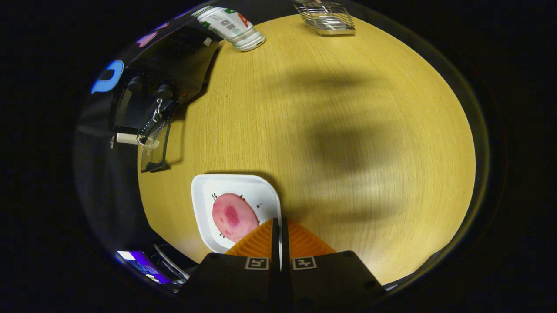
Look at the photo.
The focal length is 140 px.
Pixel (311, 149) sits 0.148 m from the camera.
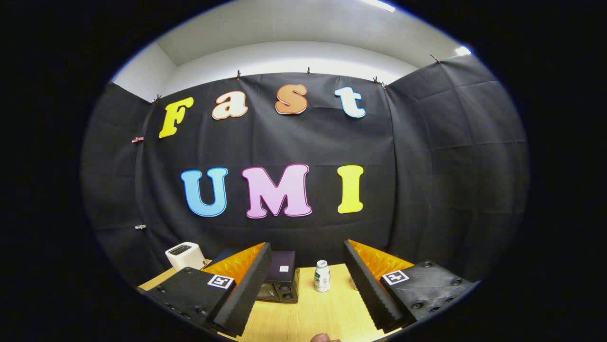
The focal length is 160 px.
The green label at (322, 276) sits 0.474 m from the camera.
